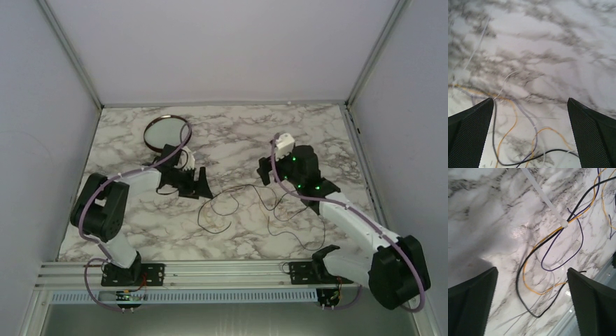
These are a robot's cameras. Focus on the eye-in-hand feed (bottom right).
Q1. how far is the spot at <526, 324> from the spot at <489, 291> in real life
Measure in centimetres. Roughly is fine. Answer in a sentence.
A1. As the crow flies, the spot at <489, 291> to the spot at <526, 324> is 14 cm.

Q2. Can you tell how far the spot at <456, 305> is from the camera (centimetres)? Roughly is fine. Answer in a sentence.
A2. Looking through the camera, the spot at <456, 305> is about 7 cm away.

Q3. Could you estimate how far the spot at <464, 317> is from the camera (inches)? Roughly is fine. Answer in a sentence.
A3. Seen from the camera, the spot at <464, 317> lies at a depth of 3 in.

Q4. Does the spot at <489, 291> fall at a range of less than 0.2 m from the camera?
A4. yes

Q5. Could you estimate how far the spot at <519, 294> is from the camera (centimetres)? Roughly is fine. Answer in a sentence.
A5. The spot at <519, 294> appears at a camera distance of 19 cm.

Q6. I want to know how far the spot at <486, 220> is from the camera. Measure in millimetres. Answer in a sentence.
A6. The range from the camera to the spot at <486, 220> is 128 mm.

